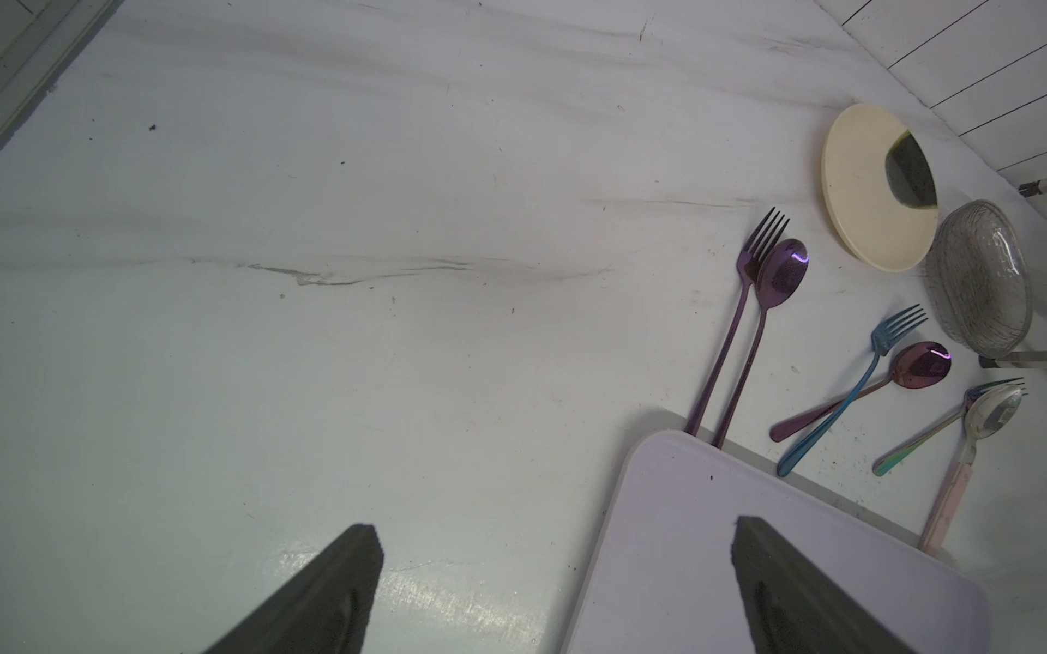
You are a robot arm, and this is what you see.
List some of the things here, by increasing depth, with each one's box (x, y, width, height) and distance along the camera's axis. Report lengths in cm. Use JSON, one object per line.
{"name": "white plastic tray", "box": [563, 431, 428, 223], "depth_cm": 24.9}
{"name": "purple spoon", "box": [712, 239, 97, 210], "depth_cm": 29.4}
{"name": "purple fork", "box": [685, 207, 104, 228], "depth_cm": 31.0}
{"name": "purple spoon", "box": [770, 341, 181, 101], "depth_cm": 33.8}
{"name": "blue fork", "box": [777, 304, 151, 173], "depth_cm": 34.8}
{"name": "cream plate", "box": [822, 104, 115, 168], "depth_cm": 35.7}

